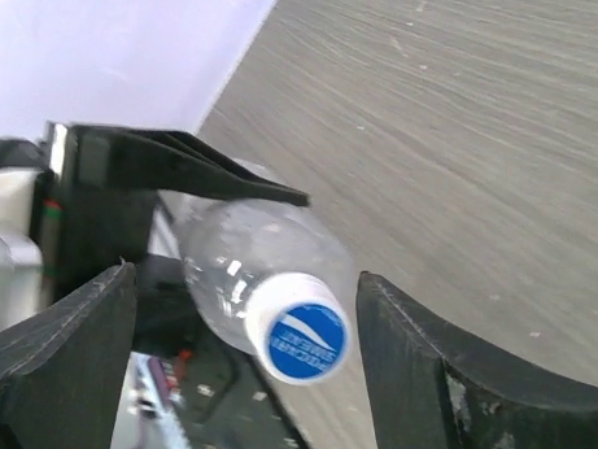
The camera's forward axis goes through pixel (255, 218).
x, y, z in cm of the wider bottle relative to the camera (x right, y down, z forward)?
(-0.8, 1.0, 21.6)
